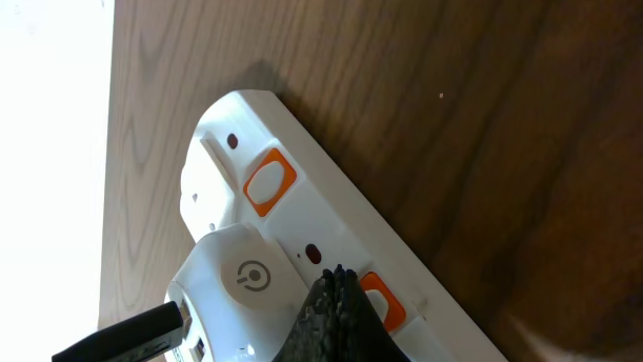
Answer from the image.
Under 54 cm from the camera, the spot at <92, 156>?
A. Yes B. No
A

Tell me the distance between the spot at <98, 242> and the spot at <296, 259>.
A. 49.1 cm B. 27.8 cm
A

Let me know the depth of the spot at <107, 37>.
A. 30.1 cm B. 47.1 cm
A

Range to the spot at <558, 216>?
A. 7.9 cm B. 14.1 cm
A

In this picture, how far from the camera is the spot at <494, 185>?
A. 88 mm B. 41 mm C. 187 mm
A

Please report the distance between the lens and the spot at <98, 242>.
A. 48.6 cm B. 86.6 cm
A

